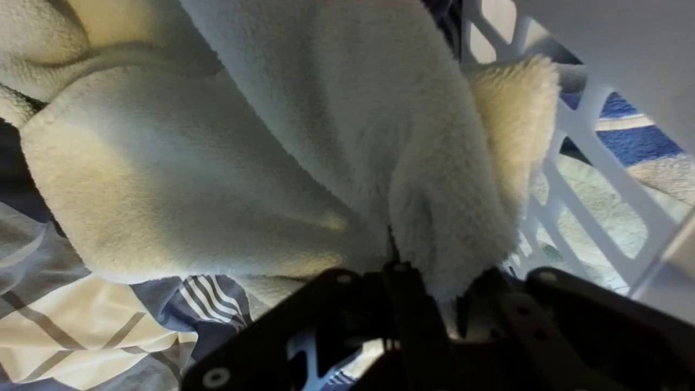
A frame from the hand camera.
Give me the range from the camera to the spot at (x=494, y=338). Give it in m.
0.101 metres
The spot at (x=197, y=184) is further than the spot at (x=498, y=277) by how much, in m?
0.058 metres
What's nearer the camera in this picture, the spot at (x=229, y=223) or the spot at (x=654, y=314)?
the spot at (x=654, y=314)
